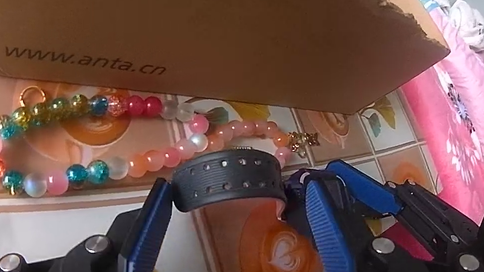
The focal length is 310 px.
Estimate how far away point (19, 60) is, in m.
0.109
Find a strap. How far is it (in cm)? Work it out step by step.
Location: (227, 181)
Edges: (224, 150), (229, 200)
Apparent size = √((229 - 224)² + (200 - 150)²) = 50 px
Real size ≈ 1.9 cm
Distance = focal length · real size / apparent size = 310 · 1.9 / 50 = 11.8 cm
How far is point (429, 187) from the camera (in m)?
0.309
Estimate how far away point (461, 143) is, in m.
0.414
